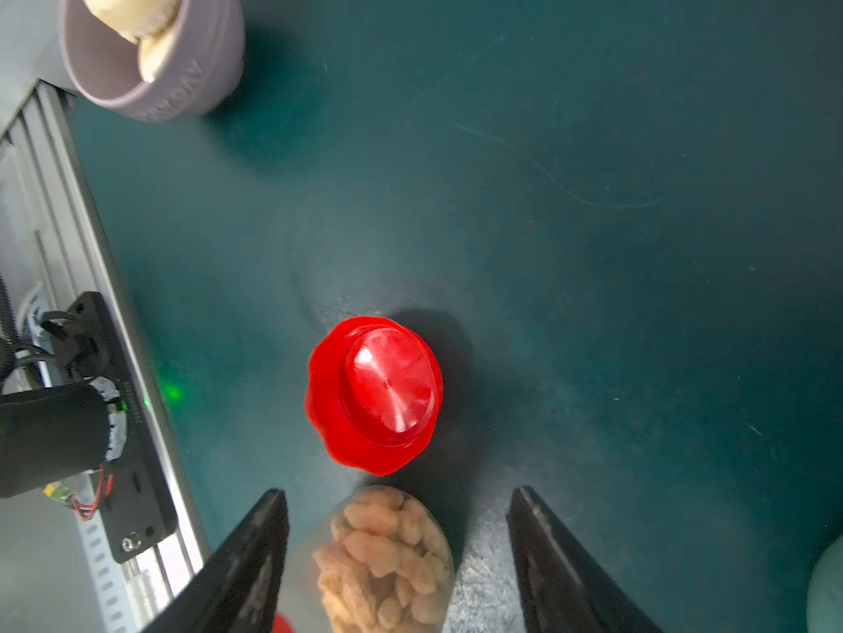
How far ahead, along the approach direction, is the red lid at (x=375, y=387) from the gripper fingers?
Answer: 0.103 m.
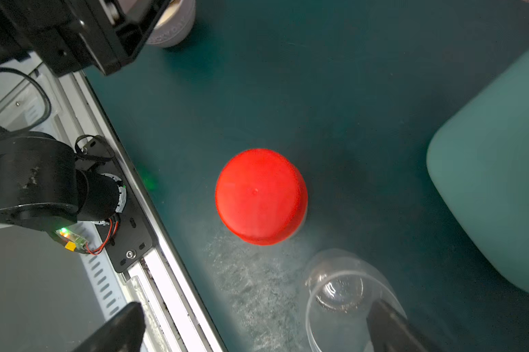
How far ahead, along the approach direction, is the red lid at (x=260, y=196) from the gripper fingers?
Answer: 0.085 m.
